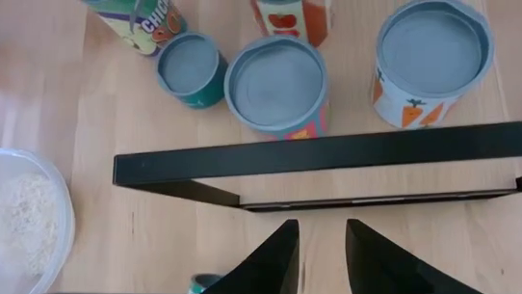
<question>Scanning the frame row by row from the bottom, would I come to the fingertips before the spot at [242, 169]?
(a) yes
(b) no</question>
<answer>a</answer>
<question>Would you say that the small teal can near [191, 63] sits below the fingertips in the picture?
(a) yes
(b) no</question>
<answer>b</answer>
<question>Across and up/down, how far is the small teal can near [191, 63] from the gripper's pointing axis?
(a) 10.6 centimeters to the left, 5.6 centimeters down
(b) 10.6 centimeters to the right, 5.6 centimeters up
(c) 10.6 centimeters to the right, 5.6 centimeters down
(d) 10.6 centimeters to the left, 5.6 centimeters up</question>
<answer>d</answer>
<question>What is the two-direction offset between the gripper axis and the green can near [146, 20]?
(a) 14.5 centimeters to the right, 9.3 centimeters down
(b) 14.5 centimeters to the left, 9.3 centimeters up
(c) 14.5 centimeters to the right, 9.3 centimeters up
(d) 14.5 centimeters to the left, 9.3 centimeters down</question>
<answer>b</answer>
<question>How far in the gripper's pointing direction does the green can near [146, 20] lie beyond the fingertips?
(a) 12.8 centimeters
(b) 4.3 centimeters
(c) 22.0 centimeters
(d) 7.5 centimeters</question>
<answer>c</answer>
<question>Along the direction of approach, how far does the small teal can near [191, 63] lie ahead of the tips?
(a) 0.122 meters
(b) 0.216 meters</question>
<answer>b</answer>
